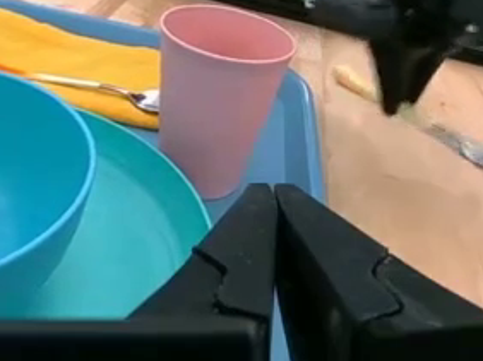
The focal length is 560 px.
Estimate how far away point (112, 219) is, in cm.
30.9
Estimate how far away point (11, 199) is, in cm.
28.5
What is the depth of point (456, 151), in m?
0.49
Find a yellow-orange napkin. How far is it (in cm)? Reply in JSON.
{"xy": [12, 45], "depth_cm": 45.9}
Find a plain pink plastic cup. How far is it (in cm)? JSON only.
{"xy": [249, 45], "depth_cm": 34.6}
